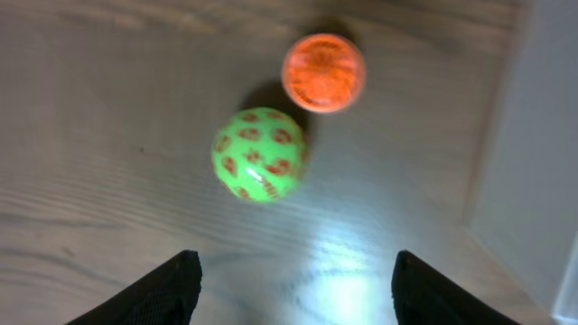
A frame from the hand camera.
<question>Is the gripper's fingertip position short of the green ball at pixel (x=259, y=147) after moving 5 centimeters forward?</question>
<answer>yes</answer>
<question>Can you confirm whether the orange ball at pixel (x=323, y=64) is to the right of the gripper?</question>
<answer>yes</answer>
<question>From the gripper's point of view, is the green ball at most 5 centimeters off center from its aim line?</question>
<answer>yes</answer>
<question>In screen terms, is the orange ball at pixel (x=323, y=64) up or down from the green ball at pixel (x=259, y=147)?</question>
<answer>up</answer>
